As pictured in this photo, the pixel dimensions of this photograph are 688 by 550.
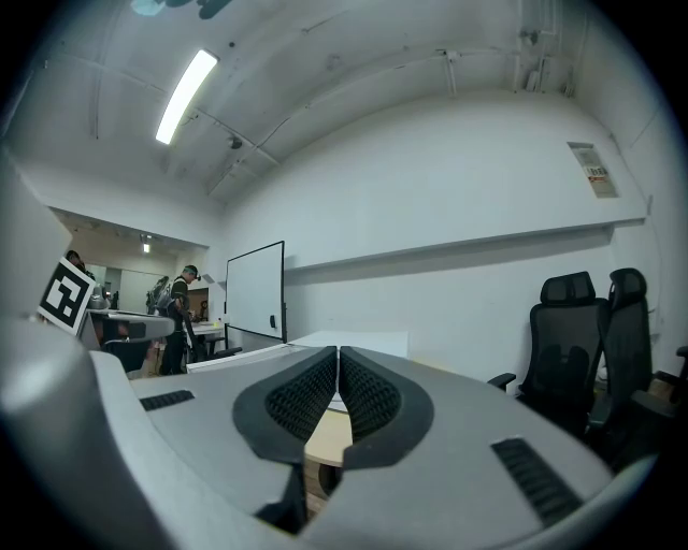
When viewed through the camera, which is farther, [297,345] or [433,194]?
[433,194]

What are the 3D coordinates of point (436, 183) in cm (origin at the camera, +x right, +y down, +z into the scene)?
(65.0, -62.1, 97.4)

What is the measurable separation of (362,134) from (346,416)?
6.741 ft

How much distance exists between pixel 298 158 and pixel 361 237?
143.9 cm

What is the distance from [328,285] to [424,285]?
802mm

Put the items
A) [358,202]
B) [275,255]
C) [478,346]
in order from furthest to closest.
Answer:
[275,255] → [358,202] → [478,346]

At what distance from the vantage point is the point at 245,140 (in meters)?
1.381

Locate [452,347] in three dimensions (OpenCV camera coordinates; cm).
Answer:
(72.7, 51.9, 92.5)

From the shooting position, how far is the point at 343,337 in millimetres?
635

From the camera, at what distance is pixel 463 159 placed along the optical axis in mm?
886

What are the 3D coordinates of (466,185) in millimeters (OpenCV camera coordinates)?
(823, -583, 876)

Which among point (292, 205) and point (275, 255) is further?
point (292, 205)

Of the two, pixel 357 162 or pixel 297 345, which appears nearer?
pixel 297 345

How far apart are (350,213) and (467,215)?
2.766ft

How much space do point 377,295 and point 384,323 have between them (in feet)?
0.717

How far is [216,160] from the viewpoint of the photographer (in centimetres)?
180.2

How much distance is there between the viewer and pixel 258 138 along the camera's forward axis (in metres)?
1.469

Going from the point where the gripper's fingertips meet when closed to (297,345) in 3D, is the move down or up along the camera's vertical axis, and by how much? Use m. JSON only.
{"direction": "down", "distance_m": 0.225}

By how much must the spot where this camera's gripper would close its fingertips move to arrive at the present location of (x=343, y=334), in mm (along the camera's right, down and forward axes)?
(1, 233, 595)

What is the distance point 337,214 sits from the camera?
1.335 meters

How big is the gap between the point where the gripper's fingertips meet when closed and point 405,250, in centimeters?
107.2

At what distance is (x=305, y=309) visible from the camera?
154.8 centimetres

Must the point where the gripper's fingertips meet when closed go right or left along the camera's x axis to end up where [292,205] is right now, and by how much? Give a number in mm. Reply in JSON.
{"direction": "left", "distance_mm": 545}

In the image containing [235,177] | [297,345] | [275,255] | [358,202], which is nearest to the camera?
[297,345]

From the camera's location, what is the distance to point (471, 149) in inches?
33.72

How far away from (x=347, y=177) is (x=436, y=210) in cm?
81.7

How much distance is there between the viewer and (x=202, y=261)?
2.435 metres
